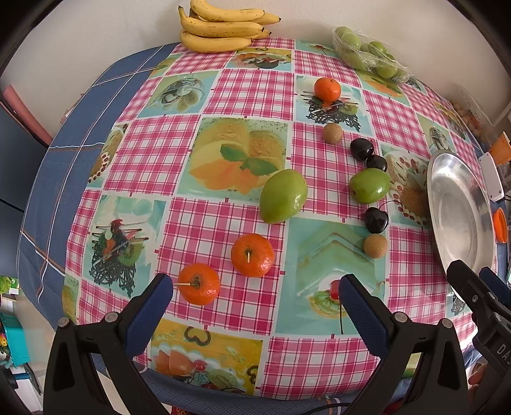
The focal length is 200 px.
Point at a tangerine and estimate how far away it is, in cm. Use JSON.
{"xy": [252, 255], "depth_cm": 15.5}
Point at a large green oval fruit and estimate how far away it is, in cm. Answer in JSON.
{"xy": [284, 192], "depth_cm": 16.6}
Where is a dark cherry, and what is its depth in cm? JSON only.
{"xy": [375, 162], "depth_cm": 19.3}
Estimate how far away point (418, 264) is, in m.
0.172
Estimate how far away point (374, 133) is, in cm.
22.5
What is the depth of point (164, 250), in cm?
18.5
